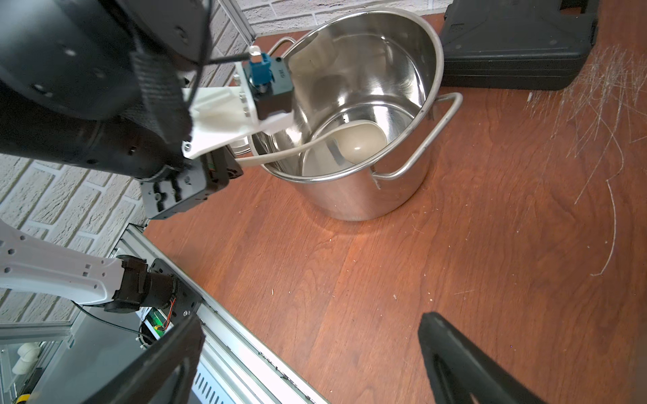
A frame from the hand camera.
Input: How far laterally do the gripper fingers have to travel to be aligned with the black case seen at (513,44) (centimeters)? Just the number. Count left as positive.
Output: -28.5
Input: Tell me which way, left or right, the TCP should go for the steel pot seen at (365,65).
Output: right
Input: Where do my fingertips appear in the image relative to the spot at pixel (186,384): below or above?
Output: above
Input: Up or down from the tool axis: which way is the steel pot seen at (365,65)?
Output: up
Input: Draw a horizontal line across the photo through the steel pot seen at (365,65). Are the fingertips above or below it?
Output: below
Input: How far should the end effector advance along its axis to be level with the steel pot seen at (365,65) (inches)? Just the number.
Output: 15.5
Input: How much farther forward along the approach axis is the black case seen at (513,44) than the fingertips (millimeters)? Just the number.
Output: 323
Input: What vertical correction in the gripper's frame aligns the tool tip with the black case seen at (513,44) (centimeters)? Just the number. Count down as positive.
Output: -12.7
